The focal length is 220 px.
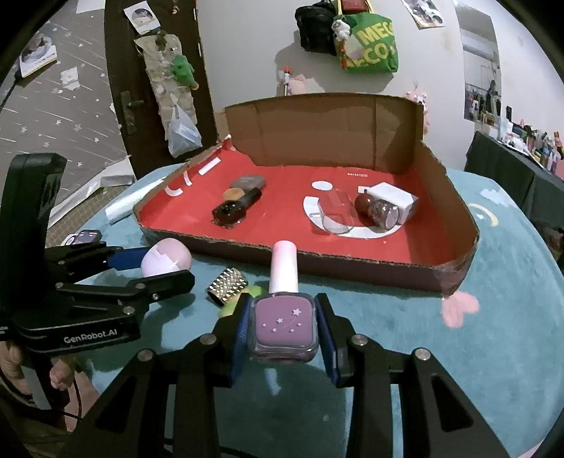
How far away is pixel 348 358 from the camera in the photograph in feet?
0.230

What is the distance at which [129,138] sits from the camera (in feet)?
2.724

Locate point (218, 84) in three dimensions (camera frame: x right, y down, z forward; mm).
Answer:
(-479, -1188, 1225)

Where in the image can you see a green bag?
(366, 46)

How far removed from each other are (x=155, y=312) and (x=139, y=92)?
128.2cm

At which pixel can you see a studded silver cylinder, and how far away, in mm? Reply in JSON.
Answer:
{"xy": [227, 286], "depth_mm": 176}

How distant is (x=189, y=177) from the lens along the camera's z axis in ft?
1.043

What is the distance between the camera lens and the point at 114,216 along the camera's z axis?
13.23 inches

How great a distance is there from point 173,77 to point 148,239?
4.293 feet

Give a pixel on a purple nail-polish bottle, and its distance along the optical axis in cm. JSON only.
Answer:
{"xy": [283, 324], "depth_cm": 10.0}

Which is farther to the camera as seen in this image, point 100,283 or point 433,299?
point 100,283

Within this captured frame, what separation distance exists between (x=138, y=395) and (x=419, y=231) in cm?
26.8

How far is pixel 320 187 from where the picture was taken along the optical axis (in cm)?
31.9

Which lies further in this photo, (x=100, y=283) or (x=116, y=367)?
(x=100, y=283)

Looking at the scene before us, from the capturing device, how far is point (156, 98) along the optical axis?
87.7 cm

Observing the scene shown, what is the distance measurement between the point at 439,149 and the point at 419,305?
137.4 cm

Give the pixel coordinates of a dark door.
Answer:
(120, 88)

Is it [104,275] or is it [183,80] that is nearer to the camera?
[104,275]

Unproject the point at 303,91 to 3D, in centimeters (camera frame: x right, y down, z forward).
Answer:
(12.6, -92.6, 106.0)

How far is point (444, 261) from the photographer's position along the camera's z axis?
0.509 ft

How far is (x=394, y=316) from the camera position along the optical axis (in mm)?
151
